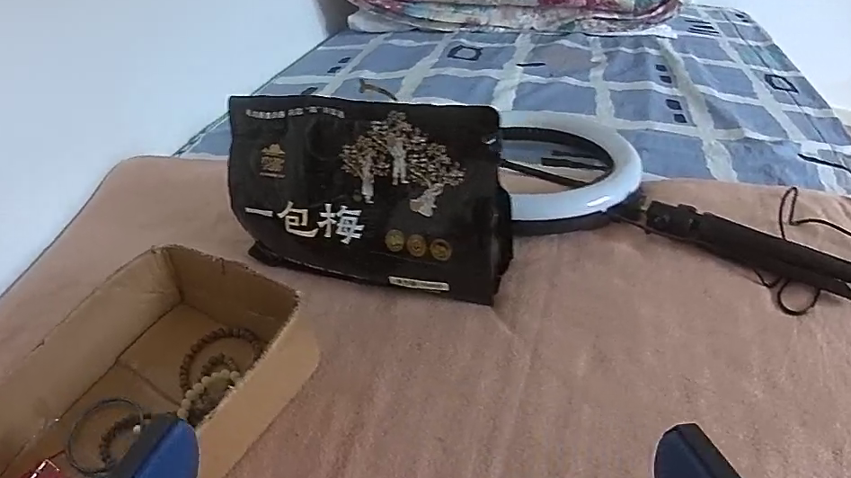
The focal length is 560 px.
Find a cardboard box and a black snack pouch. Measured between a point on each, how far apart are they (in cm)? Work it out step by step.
Cardboard box: pixel (125, 341), depth ≈ 40.4 cm
Black snack pouch: pixel (374, 191), depth ≈ 41.8 cm
Gap in the image plane ≈ 23.8 cm
Depth gap = 41.8 - 40.4 = 1.4 cm
Distance = √(gap in the image plane² + depth gap²) = √(23.8² + 1.4²) = 23.8 cm
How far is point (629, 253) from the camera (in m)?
0.455
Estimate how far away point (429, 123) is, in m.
0.377
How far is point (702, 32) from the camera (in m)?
1.051
